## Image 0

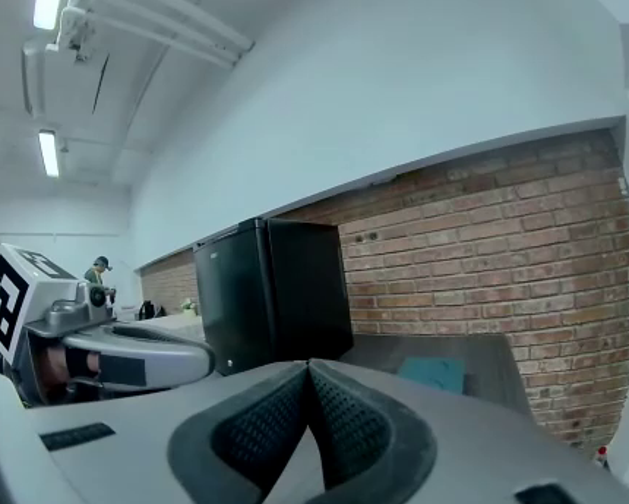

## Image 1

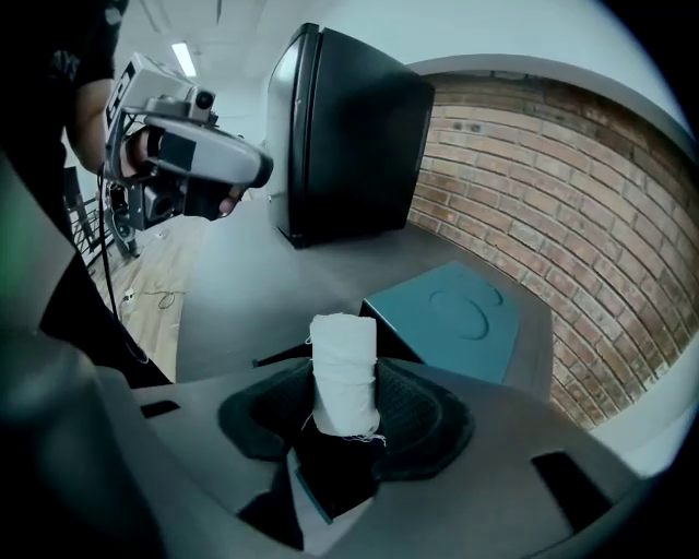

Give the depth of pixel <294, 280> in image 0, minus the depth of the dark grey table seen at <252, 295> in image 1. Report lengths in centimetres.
35.5
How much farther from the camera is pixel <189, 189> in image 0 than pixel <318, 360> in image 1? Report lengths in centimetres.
166.1
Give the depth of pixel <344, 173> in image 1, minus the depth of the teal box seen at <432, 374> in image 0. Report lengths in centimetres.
-9.7
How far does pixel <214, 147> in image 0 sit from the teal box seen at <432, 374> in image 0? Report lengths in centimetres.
183.9
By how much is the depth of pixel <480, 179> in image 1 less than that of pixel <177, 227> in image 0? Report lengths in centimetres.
148.0
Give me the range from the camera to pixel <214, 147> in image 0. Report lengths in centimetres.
151.2
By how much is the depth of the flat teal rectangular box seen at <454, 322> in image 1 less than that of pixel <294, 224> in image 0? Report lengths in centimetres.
48.1
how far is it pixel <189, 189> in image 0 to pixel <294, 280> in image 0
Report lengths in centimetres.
167.2
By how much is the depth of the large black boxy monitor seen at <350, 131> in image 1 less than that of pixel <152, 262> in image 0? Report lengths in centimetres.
237.2
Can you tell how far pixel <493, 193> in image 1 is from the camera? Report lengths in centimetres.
41.2
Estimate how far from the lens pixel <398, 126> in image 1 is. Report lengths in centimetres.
31.3
